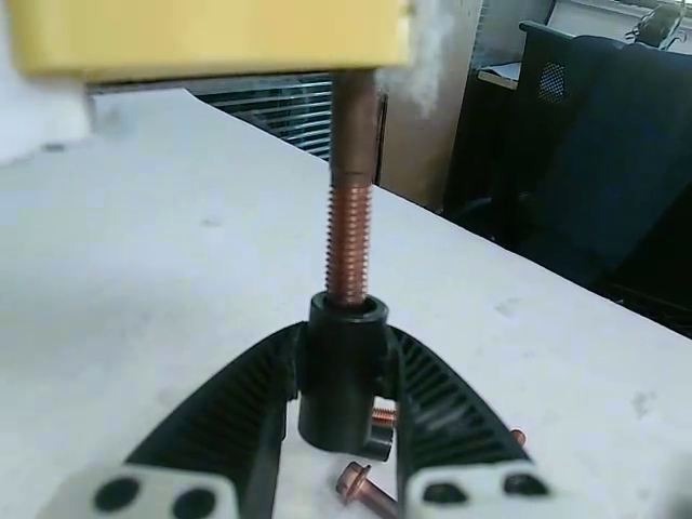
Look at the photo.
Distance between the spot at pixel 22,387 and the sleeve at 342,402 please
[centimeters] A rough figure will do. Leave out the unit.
20

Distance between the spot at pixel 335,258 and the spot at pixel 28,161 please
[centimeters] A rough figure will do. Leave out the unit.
43

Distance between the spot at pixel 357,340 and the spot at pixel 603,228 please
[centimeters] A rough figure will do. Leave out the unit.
40

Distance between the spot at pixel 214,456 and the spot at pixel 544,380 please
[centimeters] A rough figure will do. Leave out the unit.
28

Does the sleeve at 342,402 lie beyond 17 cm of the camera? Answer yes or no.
No.

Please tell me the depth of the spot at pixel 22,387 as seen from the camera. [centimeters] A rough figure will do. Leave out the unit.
24

